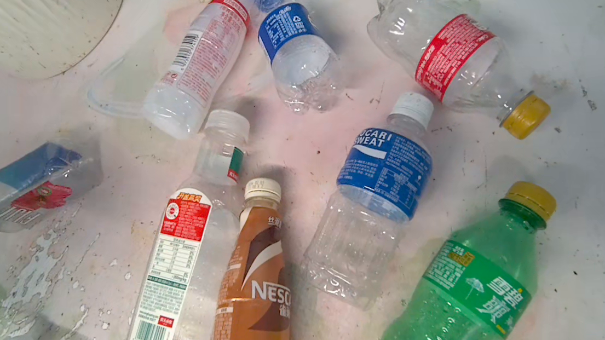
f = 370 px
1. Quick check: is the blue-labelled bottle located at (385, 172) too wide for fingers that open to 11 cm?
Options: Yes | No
No
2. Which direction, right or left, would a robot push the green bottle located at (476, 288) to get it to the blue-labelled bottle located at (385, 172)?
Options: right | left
left
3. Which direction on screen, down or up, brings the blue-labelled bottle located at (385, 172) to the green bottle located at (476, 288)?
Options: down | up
down
